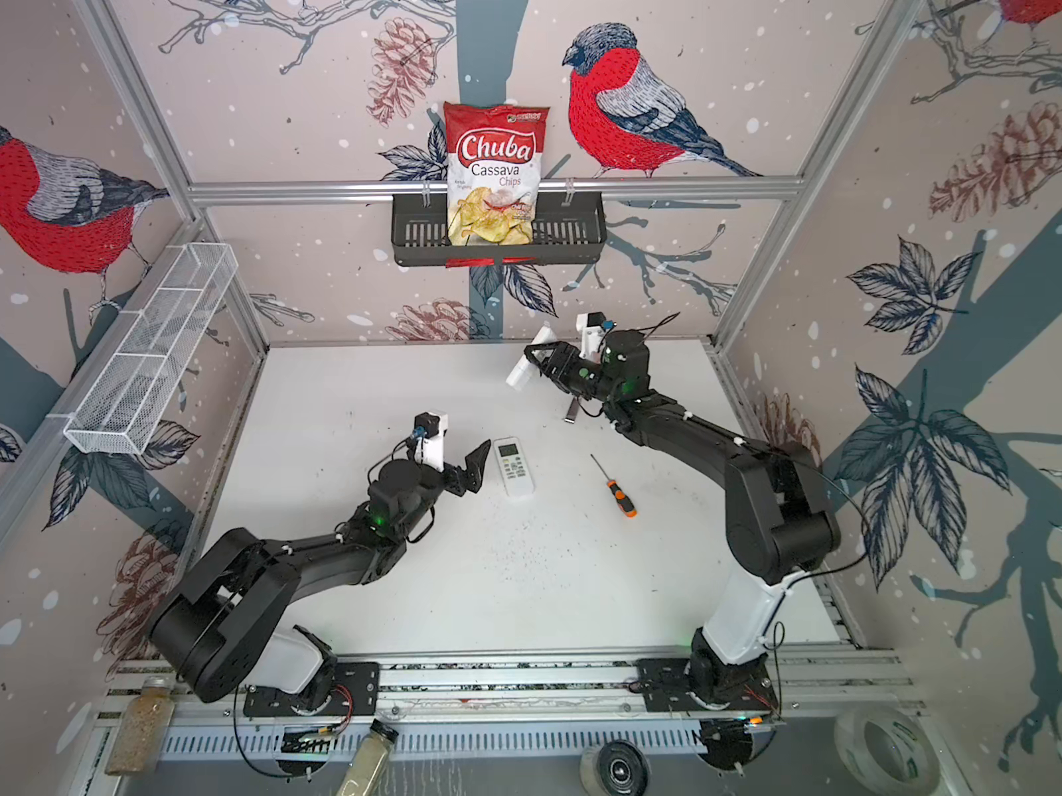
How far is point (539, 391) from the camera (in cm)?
89.3
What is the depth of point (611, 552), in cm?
89.0
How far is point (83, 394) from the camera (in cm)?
66.9
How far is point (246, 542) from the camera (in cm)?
48.2
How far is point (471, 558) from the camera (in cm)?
89.1
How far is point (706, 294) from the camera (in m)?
1.181
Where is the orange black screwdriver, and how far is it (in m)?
(624, 505), 0.923 m
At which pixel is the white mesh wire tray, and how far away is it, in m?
(119, 415), 0.709 m
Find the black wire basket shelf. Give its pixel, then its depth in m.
(571, 229), 0.965 m
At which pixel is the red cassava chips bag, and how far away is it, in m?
(494, 154), 0.843 m
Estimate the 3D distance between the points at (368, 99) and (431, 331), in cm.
55.8
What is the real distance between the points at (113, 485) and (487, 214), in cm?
77.8
